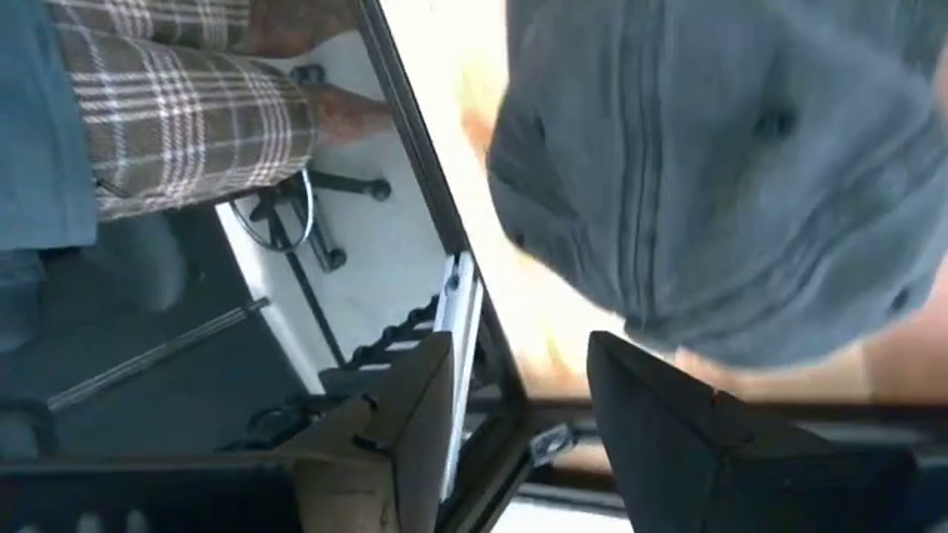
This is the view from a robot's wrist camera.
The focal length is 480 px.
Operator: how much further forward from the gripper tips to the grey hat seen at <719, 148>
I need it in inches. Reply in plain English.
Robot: The approach depth from the fingertips to the grey hat seen at <719, 148> is about 1.3 in.
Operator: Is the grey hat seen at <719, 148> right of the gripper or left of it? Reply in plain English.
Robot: Measured against the claw, the grey hat seen at <719, 148> lies right.
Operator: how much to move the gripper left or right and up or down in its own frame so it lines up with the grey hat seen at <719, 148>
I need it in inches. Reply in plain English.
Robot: The sideways and vertical offset from the gripper's axis to the grey hat seen at <719, 148> is 2.0 in right and 1.6 in up.
